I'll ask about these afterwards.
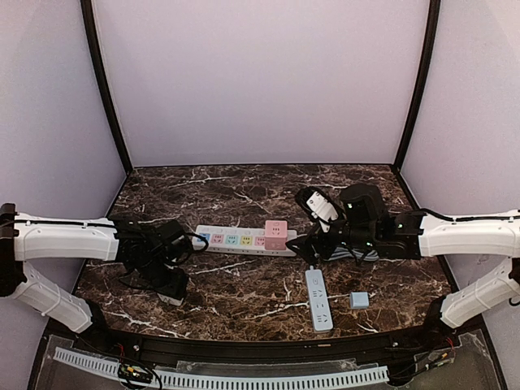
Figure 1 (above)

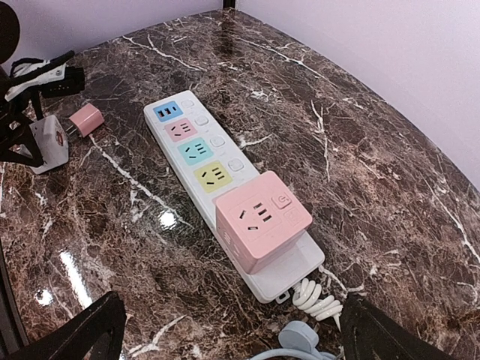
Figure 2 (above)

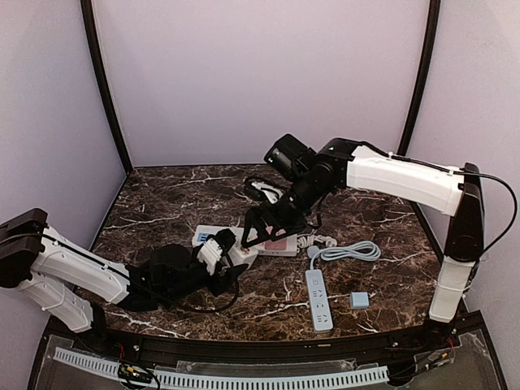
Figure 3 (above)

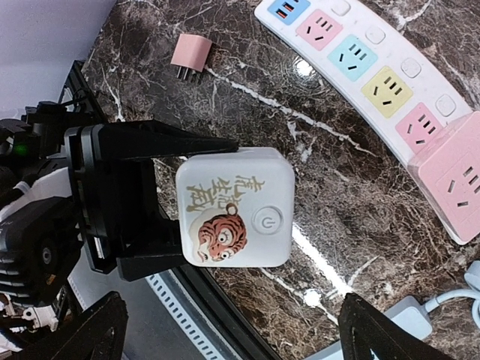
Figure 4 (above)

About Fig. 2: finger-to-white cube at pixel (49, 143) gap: 31.5 cm
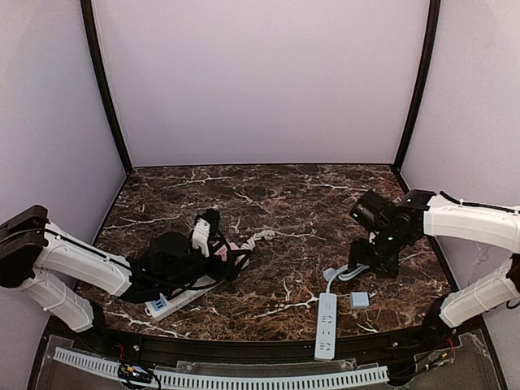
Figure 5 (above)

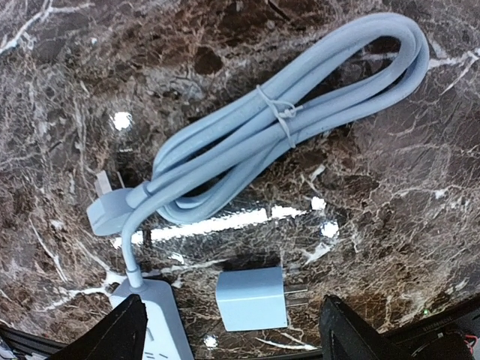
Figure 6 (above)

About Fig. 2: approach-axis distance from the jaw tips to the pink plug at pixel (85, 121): 27.5 cm
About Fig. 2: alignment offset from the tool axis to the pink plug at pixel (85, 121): Left: 22.1 cm; up: 2.4 cm
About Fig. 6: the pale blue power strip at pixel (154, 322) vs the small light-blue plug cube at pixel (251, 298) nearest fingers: The small light-blue plug cube
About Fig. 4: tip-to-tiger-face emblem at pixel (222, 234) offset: Left: 0.6 cm; up: 1.1 cm; forward: 3.7 cm
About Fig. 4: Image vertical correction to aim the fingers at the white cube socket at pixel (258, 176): Up
